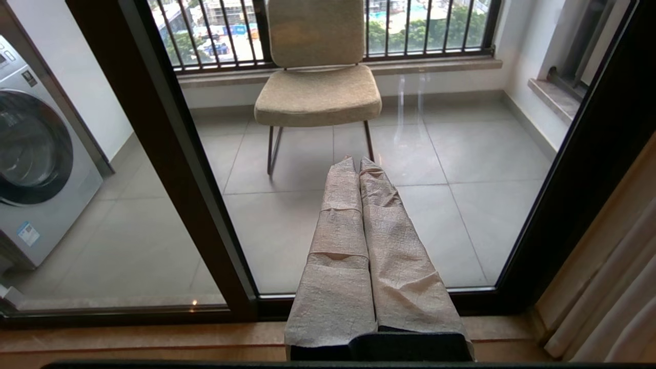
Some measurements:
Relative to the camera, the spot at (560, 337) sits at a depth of 86.2 centimeters.
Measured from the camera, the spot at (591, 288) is 72.7 centimeters away.
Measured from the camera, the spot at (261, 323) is 114.1 centimeters away.
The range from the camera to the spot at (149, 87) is 57.9 centimeters.
